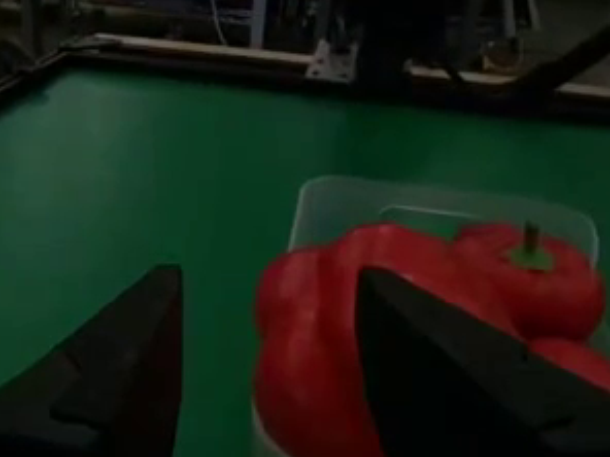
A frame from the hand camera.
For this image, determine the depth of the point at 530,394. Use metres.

approx. 0.070 metres

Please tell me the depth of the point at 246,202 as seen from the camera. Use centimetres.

approx. 49.6 centimetres

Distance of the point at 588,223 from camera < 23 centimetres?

no

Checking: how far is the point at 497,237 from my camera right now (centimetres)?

approx. 32.2 centimetres

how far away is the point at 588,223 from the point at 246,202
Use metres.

approx. 0.241 metres

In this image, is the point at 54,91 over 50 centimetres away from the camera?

yes

